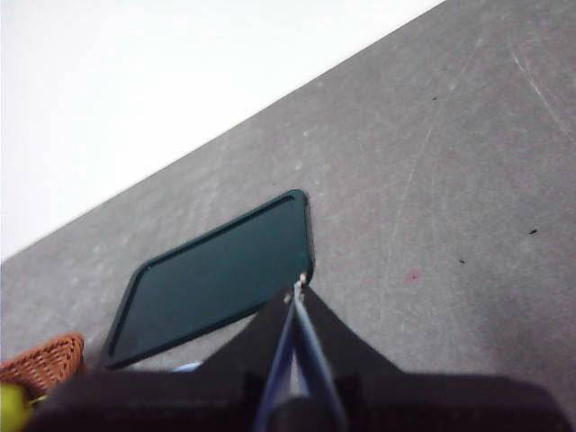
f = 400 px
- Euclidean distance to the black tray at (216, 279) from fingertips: 0.346 m
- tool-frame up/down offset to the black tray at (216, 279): down: 0.160 m
